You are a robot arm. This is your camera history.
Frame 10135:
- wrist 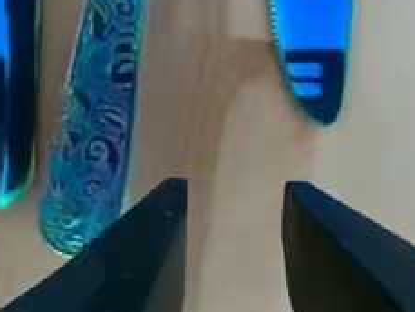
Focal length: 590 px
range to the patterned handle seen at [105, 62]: 12.4 centimetres.
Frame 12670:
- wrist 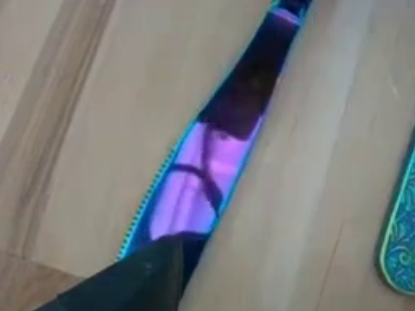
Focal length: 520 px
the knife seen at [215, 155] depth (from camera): 14.7 centimetres.
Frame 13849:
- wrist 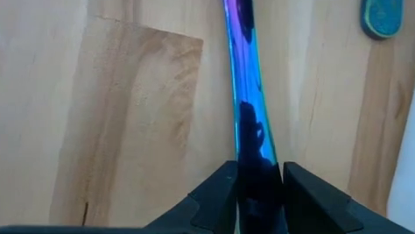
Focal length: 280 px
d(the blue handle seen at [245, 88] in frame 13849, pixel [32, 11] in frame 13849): 7.9 centimetres.
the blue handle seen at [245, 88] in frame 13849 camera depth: 10.6 centimetres.
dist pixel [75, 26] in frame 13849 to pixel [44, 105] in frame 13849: 3.0 centimetres.
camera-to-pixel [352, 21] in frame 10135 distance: 13.7 centimetres.
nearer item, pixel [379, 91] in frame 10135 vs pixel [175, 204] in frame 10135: Pixel [175, 204] in frame 10135.
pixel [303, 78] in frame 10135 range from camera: 13.6 centimetres.
